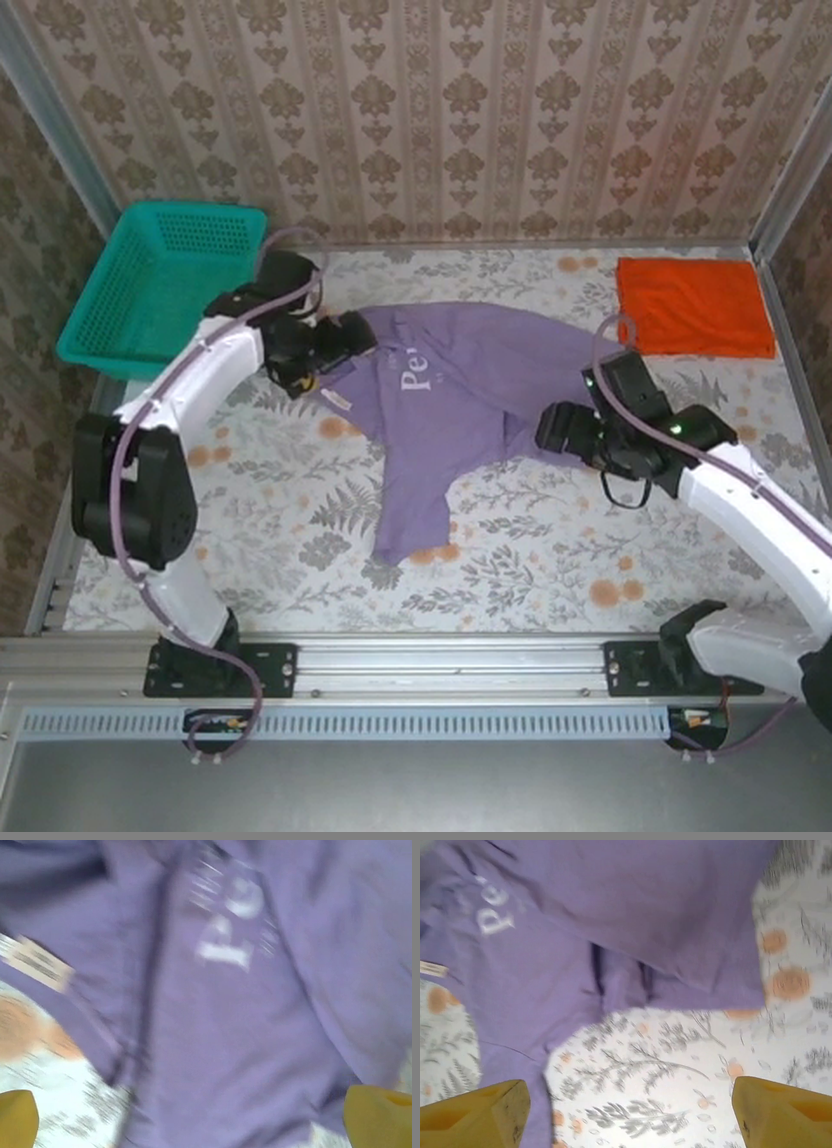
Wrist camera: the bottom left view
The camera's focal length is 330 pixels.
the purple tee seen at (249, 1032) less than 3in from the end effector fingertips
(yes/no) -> no
